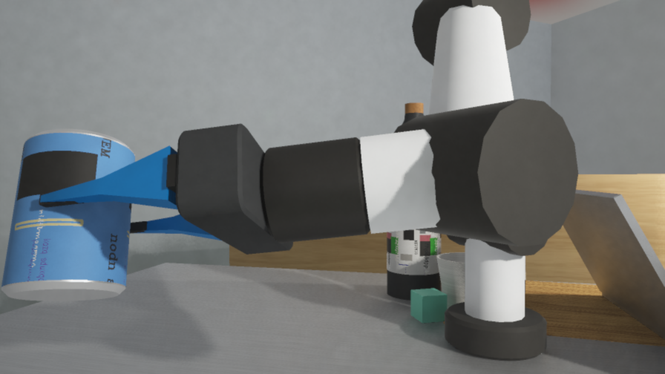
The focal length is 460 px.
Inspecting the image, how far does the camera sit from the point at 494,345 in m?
0.485

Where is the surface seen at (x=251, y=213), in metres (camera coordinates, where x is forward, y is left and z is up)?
(0.265, 0.047, -0.015)

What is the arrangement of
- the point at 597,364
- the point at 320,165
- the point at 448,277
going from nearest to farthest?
the point at 320,165
the point at 597,364
the point at 448,277

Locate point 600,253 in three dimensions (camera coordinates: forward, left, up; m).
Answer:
(0.626, -0.362, -0.090)

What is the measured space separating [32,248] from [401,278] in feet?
1.768

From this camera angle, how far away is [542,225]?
0.270m

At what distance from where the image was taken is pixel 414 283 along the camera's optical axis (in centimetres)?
72.0

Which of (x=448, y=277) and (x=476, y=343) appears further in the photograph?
(x=448, y=277)

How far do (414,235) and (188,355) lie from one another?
0.371 m

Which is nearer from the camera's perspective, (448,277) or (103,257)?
(103,257)

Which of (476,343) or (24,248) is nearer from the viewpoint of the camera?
(24,248)

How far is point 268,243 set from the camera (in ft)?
1.100

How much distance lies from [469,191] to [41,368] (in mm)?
467

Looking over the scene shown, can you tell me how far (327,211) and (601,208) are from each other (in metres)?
0.384

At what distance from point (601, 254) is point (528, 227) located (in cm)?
44.3

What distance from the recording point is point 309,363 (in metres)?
0.482

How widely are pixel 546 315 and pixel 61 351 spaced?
0.613 m

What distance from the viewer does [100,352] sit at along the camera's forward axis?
1.678 feet

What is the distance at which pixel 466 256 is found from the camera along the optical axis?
0.534 m

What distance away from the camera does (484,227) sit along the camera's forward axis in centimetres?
25.8

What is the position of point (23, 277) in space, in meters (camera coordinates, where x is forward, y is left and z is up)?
(0.285, 0.190, -0.055)

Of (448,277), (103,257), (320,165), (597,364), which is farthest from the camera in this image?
(448,277)

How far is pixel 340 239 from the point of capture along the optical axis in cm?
128.4
